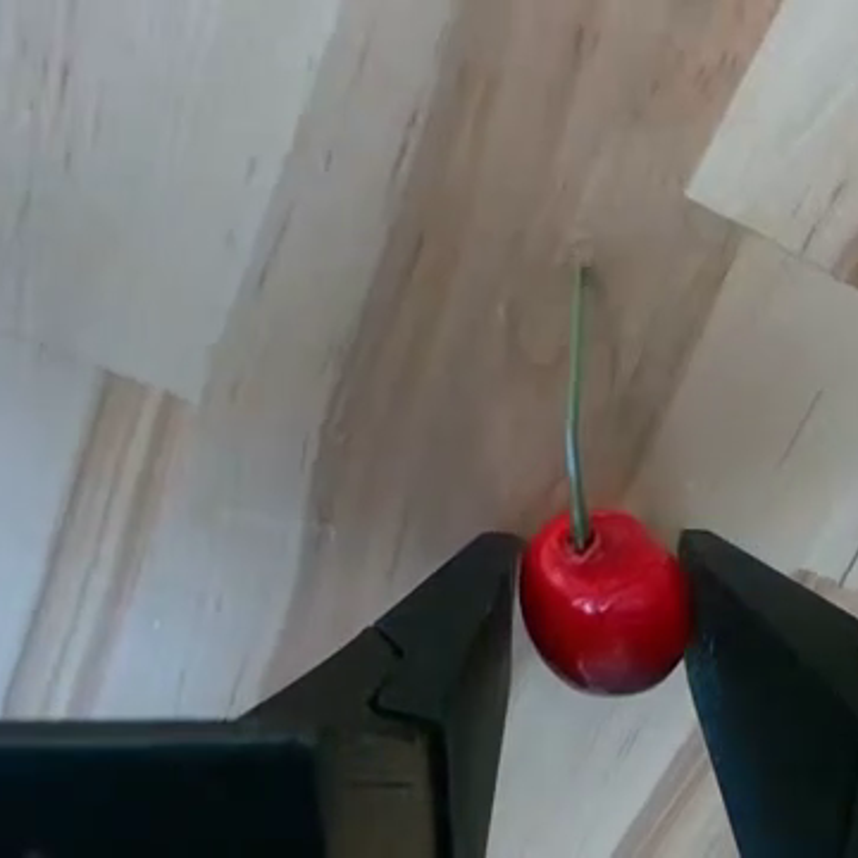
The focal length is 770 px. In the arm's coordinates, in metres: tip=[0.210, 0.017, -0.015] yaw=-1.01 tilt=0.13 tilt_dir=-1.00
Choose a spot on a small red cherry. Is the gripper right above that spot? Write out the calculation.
Small red cherry: at (601, 604)
Going straight down, the gripper lands at: (609, 570)
Error right in the picture ≈ -0.005 m
Error up in the picture ≈ 0.004 m
Picture right, in the arm's axes = (cos(yaw), sin(yaw)) = (cos(-1.01), sin(-1.01)) = (0.532, -0.847)
Picture up, in the arm's axes = (-sin(yaw), cos(yaw)) = (0.847, 0.532)
Move = error right × picture right + error up × picture up = -0.005 × (0.532, -0.847) + 0.004 × (0.847, 0.532) = (0.001, 0.006) m
Target = tip + move = (0.210, 0.017) + (0.001, 0.006) = (0.211, 0.023) m
Length of the move = √(0.001² + 0.006²) = 0.006 m
Lined up (within 0.02 m)? 0.006 < 0.02, so yes
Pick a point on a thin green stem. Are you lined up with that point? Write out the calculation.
Thin green stem: at (575, 408)
Going straight down, the gripper lands at: (609, 570)
Error right in the picture ≈ -0.006 m
Error up in the picture ≈ 0.025 m
Picture right, in the arm's axes = (cos(yaw), sin(yaw)) = (cos(-1.01), sin(-1.01)) = (0.532, -0.847)
Picture up, in the arm's axes = (-sin(yaw), cos(yaw)) = (0.847, 0.532)
Move = error right × picture right + error up × picture up = -0.006 × (0.532, -0.847) + 0.025 × (0.847, 0.532) = (0.018, 0.018) m
Target = tip + move = (0.210, 0.017) + (0.018, 0.018) = (0.228, 0.035) m
Length of the move = √(0.018² + 0.018²) = 0.025 m
Lined up (within 0.02 m)? 0.025 ≥ 0.02, so no
